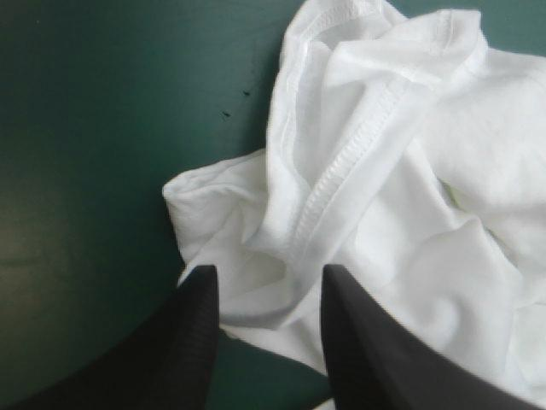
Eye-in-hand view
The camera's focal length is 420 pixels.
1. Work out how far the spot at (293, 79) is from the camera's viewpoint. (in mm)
about 184 mm
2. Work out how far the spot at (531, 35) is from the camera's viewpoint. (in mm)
about 216 mm
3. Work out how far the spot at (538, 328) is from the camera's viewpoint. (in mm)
about 217 mm
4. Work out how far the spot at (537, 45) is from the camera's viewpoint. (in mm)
about 217 mm
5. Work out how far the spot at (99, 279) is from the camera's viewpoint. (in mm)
about 184 mm
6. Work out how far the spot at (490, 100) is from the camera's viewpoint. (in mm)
about 170 mm
